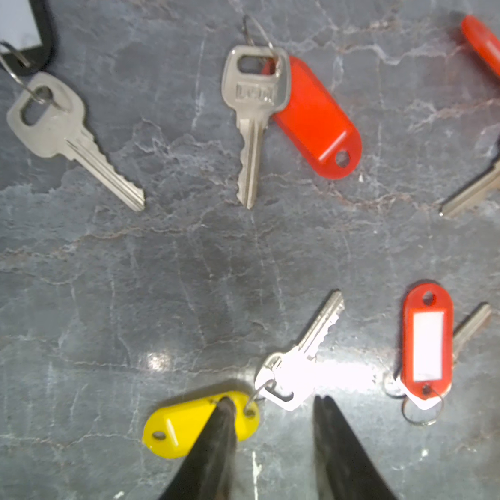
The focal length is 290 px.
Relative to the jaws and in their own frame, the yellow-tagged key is 4 cm left, 3 cm down and 1 cm forward.
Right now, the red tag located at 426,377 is 8 cm from the gripper tips.
